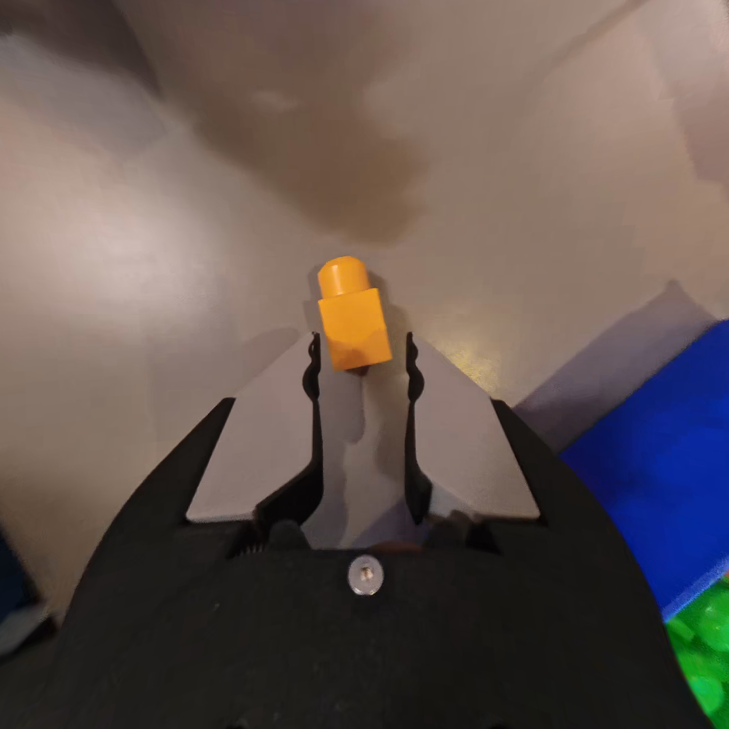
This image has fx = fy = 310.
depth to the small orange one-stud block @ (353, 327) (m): 0.126
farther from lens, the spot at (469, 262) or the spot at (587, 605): spot at (469, 262)
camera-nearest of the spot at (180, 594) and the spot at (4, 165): spot at (180, 594)
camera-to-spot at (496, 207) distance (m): 0.188
